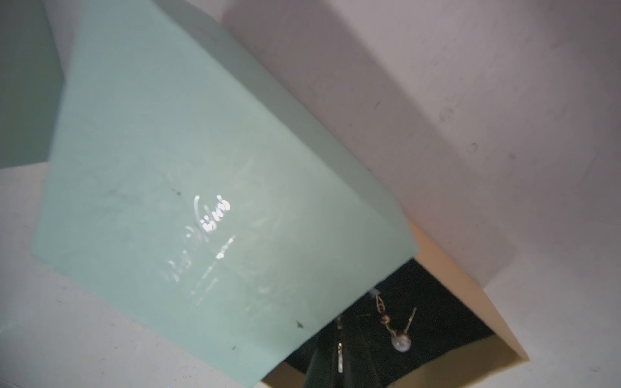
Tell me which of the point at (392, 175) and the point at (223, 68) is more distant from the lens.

The point at (392, 175).

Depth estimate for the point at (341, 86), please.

Approximately 7.9 centimeters.

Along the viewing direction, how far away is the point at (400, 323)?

Approximately 10.7 centimeters.

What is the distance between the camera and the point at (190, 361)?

Approximately 15.2 centimeters.

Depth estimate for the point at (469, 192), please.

Approximately 8.6 centimeters.

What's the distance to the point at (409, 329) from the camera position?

Approximately 10.7 centimeters.

